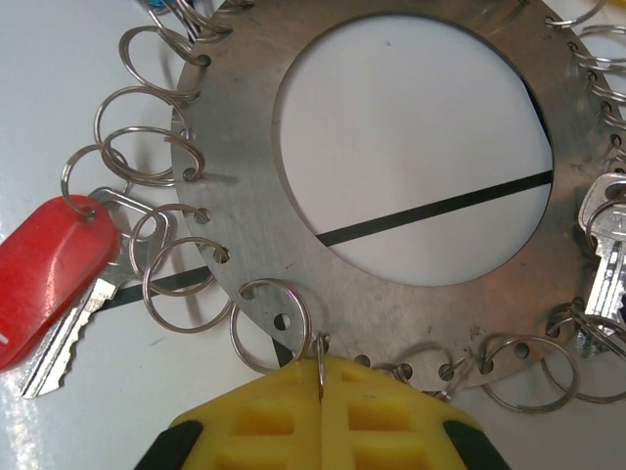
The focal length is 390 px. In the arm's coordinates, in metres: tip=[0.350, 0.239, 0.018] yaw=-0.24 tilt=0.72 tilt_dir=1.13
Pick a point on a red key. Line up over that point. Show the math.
Red key: at (43, 275)
Where the gripper would land: (316, 378)
Error right in the image ≈ -0.066 m
Error up in the image ≈ 0.025 m
Image right, in the arm's axes = (cos(yaw), sin(yaw)) = (cos(-0.24), sin(-0.24)) = (0.971, -0.238)
Image up, in the arm's axes = (-sin(yaw), cos(yaw)) = (0.238, 0.971)
Move = error right · image right + error up · image up = -0.066 · (0.971, -0.238) + 0.025 · (0.238, 0.971) = (-0.058, 0.040) m
Goal = tip + move = (0.350, 0.239) + (-0.058, 0.040) = (0.292, 0.279) m
Distance to move = √((-0.058)² + 0.040²) = 0.070 m
Already lined up (within 0.02 m)? 0.070 ≥ 0.02, so no
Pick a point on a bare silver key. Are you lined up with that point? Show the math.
Bare silver key: at (606, 245)
Where the gripper would land: (316, 378)
Error right in the image ≈ 0.086 m
Error up in the image ≈ 0.034 m
Image right, in the arm's axes = (cos(yaw), sin(yaw)) = (cos(-0.24), sin(-0.24)) = (0.971, -0.238)
Image up, in the arm's axes = (-sin(yaw), cos(yaw)) = (0.238, 0.971)
Move = error right · image right + error up · image up = 0.086 · (0.971, -0.238) + 0.034 · (0.238, 0.971) = (0.092, 0.013) m
Goal = tip + move = (0.350, 0.239) + (0.092, 0.013) = (0.442, 0.252) m
Distance to move = √(0.092² + 0.013²) = 0.093 m
Lined up (within 0.02 m)? 0.093 ≥ 0.02, so no
